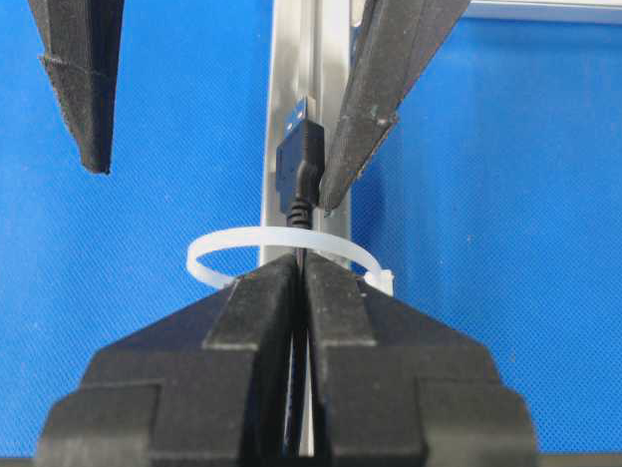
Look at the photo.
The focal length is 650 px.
Find which of the spot at pixel (523,341) and the spot at pixel (517,75) lies farther from the camera.
Answer: The spot at pixel (517,75).
Distance from the spot at pixel (447,238) to the spot at pixel (533,130)? (in cm)
Answer: 6.3 centimetres.
ok so the spot at pixel (134,376) and the spot at pixel (447,238), which one is further away from the camera in this shot
Answer: The spot at pixel (447,238).
what depth is the spot at pixel (533,130) at
(in cm)
Answer: 26.4 centimetres.
